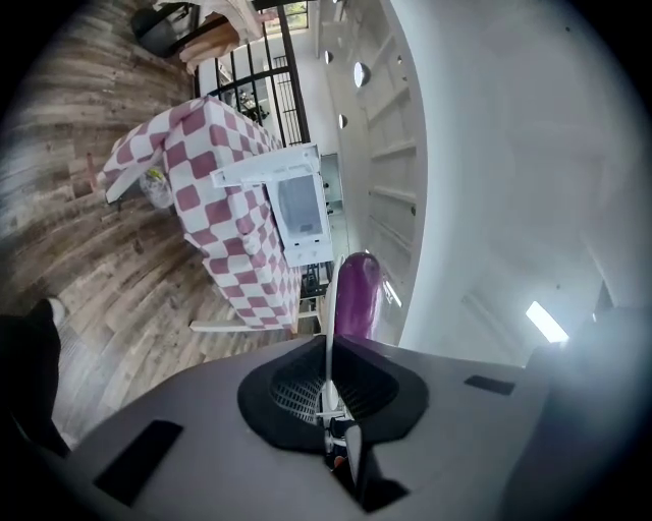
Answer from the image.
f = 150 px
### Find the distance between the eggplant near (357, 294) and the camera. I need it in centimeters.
Approximately 13.4 centimeters.

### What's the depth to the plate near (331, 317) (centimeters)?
Approximately 10.8 centimeters.

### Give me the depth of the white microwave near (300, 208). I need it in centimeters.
Approximately 70.9 centimeters.

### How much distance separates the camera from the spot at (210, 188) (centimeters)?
Approximately 37.0 centimeters.

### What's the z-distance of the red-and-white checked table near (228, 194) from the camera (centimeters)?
Approximately 39.2 centimeters.

